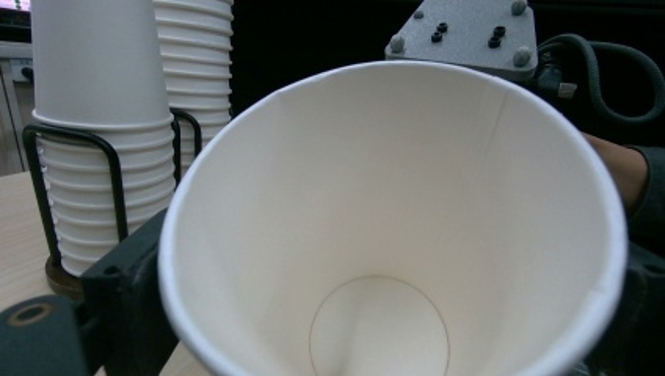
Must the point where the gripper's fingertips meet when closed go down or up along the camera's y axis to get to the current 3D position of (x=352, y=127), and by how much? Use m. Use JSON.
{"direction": "up", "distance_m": 0.027}

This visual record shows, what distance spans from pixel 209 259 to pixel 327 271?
2.63 inches

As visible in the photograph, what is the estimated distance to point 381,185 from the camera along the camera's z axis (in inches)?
4.88

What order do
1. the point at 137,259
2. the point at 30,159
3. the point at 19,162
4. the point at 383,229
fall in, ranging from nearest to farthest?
the point at 137,259 → the point at 383,229 → the point at 30,159 → the point at 19,162

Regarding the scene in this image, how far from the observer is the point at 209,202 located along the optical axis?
0.273 ft

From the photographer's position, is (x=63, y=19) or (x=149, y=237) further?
(x=63, y=19)

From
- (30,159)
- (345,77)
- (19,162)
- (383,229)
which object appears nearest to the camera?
(345,77)

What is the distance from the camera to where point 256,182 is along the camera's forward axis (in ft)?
0.319

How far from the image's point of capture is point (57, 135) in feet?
0.708

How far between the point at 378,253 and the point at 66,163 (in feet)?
0.714

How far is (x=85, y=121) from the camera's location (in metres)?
0.217

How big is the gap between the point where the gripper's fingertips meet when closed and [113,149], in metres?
0.190

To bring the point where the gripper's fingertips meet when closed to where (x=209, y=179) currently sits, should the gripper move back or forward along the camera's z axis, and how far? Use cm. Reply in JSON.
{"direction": "back", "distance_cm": 3.0}

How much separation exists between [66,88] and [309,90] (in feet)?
0.651

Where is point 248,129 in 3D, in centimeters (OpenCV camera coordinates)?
(-2.3, -1.6, 9.3)

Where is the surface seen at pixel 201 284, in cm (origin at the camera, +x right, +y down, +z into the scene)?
(-2.9, 2.1, 7.5)

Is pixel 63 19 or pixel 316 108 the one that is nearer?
pixel 316 108

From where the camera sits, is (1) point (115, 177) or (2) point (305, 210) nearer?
(2) point (305, 210)

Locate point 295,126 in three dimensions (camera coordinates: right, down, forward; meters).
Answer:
(-0.011, -0.019, 0.102)

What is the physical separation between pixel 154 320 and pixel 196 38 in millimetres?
283

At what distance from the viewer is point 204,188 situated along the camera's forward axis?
8.2 cm

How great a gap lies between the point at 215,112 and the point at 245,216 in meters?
0.262

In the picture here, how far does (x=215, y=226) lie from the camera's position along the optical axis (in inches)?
3.35

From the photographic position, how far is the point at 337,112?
0.346ft

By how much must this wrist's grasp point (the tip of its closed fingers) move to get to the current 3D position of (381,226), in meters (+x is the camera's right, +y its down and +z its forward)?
(0.010, 0.008, 0.022)

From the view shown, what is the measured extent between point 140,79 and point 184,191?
0.646ft

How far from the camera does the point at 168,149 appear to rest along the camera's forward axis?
26.5 centimetres
